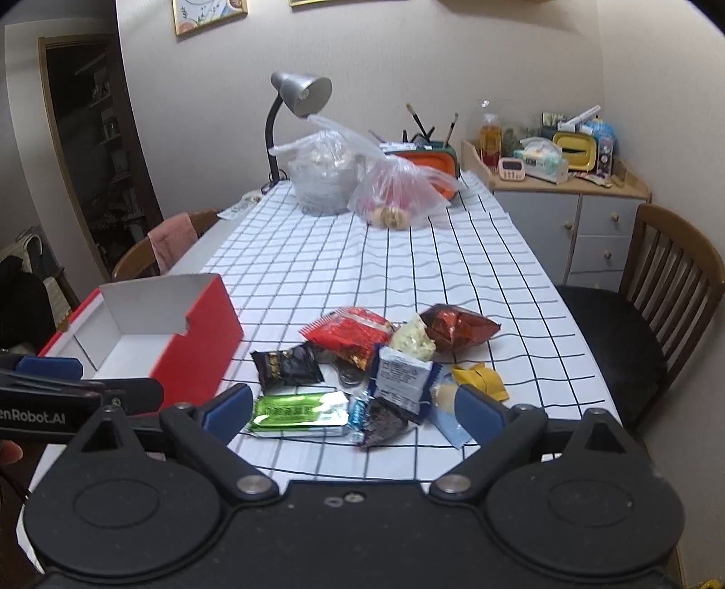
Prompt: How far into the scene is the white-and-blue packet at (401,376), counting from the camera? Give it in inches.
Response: Depth: 13.0 in.

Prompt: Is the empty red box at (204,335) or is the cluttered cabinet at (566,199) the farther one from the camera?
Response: The cluttered cabinet, I'd say.

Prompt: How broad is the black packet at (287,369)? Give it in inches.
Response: I'd estimate 1.7 in.

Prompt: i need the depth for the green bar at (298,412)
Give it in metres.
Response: Approximately 0.337 m.

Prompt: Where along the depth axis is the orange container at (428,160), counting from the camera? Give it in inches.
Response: Estimated at 27.7 in.

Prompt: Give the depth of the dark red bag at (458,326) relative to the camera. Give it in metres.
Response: Looks like 0.360 m.

